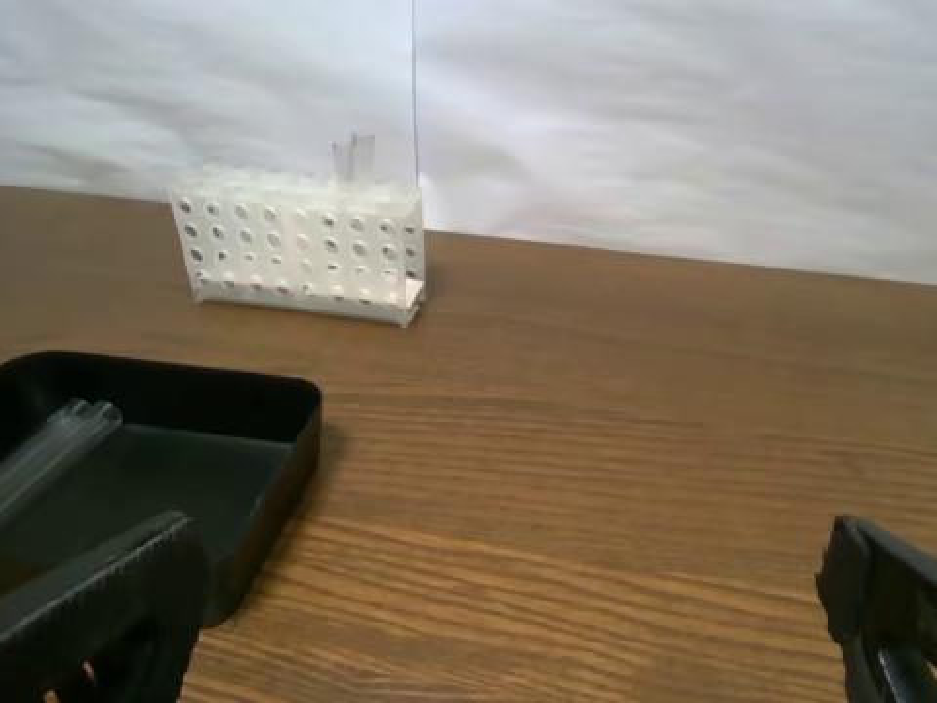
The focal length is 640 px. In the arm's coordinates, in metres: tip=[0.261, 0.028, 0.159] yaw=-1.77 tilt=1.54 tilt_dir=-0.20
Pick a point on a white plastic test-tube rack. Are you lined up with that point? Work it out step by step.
White plastic test-tube rack: at (301, 243)
Going straight down, the gripper lands: below the picture
Offset right in the picture ~ -0.159 m
Offset up in the picture ~ 0.380 m
Picture right, in the arm's axes = (cos(yaw), sin(yaw)) = (cos(-1.77), sin(-1.77)) = (-0.198, -0.980)
Picture up, in the arm's axes = (-sin(yaw), cos(yaw)) = (0.980, -0.198)
Move = offset right * picture right + offset up * picture up = -0.159 * (-0.198, -0.980) + 0.380 * (0.980, -0.198) = (0.404, 0.081) m
Target = tip + move = (0.261, 0.028) + (0.404, 0.081) = (0.665, 0.109) m
Length of the move = sqrt(0.404**2 + 0.081**2) = 0.412 m
Lined up (within 0.02 m)? 0.412 >= 0.02, so no
